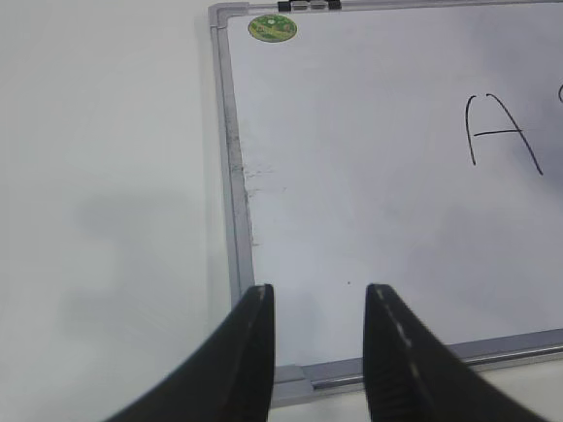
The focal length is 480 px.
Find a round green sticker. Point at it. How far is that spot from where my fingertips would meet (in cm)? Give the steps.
Where the fingertips would meet: at (321, 334), depth ≈ 12.0 cm
Round green sticker: at (275, 27), depth ≈ 54.3 cm
Ahead = object depth − fingertip depth = 54.3 − 12.0 = 42.3 cm
Right of the fingertips ≈ -4.3 cm
Down from the fingertips ≈ -22.3 cm
Total distance = √(ahead² + right² + down²) = √(42.3² + (-4.3)² + (-22.3)²) = 48.0 cm
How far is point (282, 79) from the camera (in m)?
0.488
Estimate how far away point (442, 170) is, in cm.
41.9
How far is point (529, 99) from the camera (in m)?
0.487
